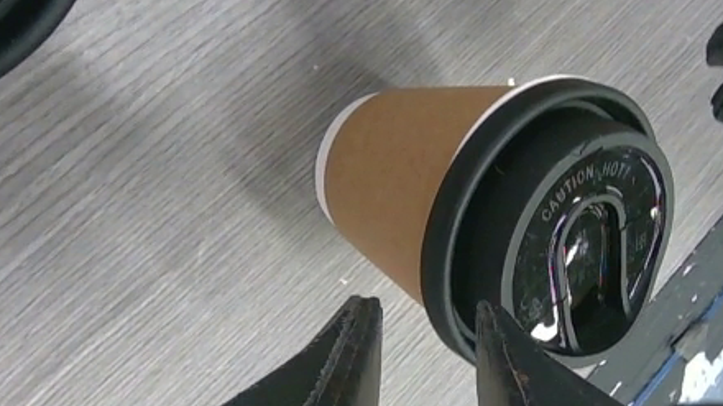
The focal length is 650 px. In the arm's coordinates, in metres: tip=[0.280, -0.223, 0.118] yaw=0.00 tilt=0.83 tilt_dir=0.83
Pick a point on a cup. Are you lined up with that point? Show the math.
Cup: pixel (513, 198)
Going straight down, the gripper lands at: (252, 210)
Gap right in the picture ≈ 0.026 m
Gap up in the picture ≈ 0.022 m
Picture right, in the arm's axes = (cos(yaw), sin(yaw)) = (cos(0.00), sin(0.00)) = (1.000, 0.000)
Picture up, in the arm's axes = (-sin(yaw), cos(yaw)) = (0.000, 1.000)
Move = gap right · picture right + gap up · picture up = 0.026 · (1.000, 0.000) + 0.022 · (0.000, 1.000) = (0.026, 0.022) m
Target = tip + move = (0.280, -0.223) + (0.026, 0.022) = (0.306, -0.201) m
Length of the move = √(0.026² + 0.022²) = 0.034 m
Lined up (within 0.02 m)? 0.034 ≥ 0.02, so no
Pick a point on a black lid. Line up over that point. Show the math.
Black lid: pixel (549, 219)
Going straight down, the gripper lands at: (252, 210)
Gap right in the picture ≈ 0.036 m
Gap up in the picture ≈ 0.016 m
Picture right, in the arm's axes = (cos(yaw), sin(yaw)) = (cos(0.00), sin(0.00)) = (1.000, 0.000)
Picture up, in the arm's axes = (-sin(yaw), cos(yaw)) = (0.000, 1.000)
Move = gap right · picture right + gap up · picture up = 0.036 · (1.000, 0.000) + 0.016 · (0.000, 1.000) = (0.036, 0.016) m
Target = tip + move = (0.280, -0.223) + (0.036, 0.016) = (0.316, -0.207) m
Length of the move = √(0.036² + 0.016²) = 0.039 m
Already lined up (within 0.02 m)? 0.039 ≥ 0.02, so no
